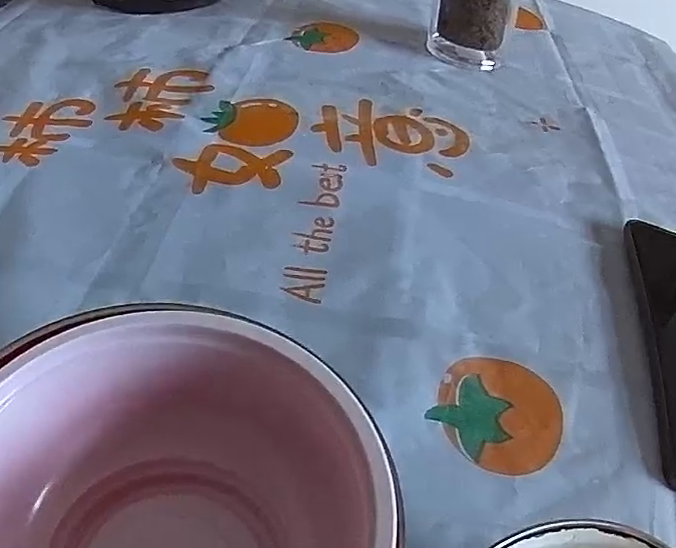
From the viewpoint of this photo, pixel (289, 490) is 6 in away.
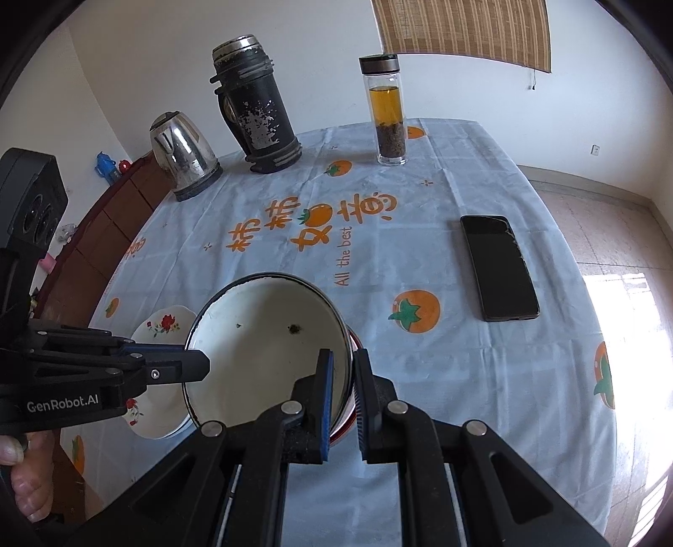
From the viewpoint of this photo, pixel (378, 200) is 15 in away.
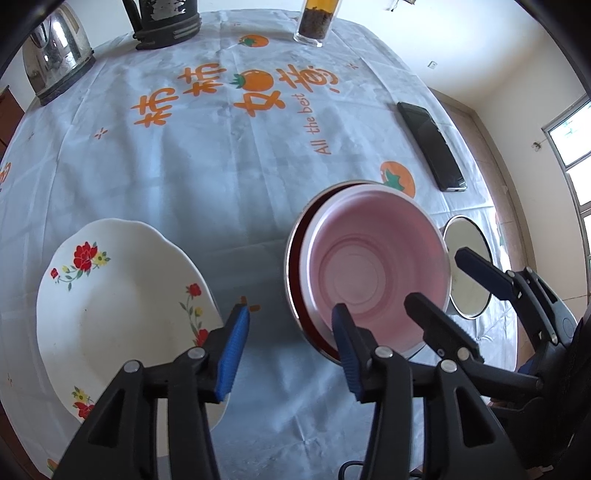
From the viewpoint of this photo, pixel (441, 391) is 2 in away.
